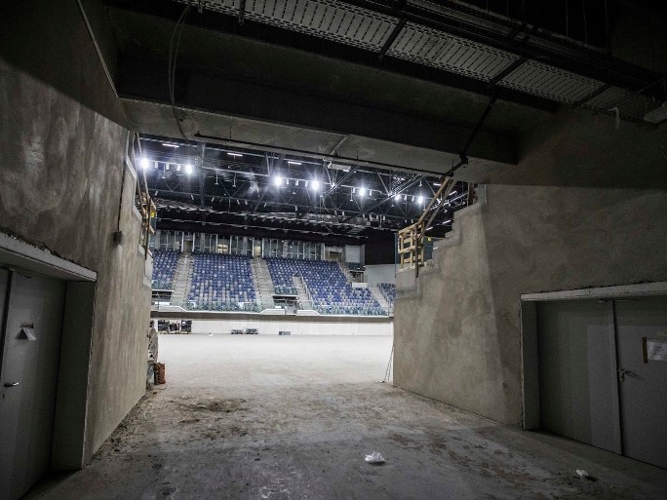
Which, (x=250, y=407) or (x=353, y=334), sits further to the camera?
(x=353, y=334)

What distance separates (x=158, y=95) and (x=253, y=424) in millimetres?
4131

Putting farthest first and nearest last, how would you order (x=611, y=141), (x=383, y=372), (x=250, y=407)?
(x=383, y=372) → (x=250, y=407) → (x=611, y=141)

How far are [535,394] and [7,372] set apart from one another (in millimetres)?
5591

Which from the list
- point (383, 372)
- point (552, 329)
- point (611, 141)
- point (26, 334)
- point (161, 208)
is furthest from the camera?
point (161, 208)

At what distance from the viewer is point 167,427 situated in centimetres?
495

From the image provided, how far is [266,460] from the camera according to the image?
3.96m

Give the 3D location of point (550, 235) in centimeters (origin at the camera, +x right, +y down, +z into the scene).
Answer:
(264, -18, 491)

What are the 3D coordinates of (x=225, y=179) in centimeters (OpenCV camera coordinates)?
(-478, -311, 1762)

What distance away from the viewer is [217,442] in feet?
14.7

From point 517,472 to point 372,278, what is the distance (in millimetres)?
28213

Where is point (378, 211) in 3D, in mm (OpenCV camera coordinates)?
(2340, -1965, 20710)

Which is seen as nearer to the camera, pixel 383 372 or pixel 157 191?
pixel 383 372

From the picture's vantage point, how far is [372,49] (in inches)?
139

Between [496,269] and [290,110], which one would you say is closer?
[290,110]

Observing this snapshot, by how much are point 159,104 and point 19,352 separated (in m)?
2.69

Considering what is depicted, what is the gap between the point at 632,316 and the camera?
14.2 feet

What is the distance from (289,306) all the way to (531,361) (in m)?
23.0

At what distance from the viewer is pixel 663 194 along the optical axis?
3.74 metres

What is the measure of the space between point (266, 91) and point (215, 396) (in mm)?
5046

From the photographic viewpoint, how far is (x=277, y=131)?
4.75 metres

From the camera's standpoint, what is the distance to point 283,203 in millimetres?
18265

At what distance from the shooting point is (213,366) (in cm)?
1013
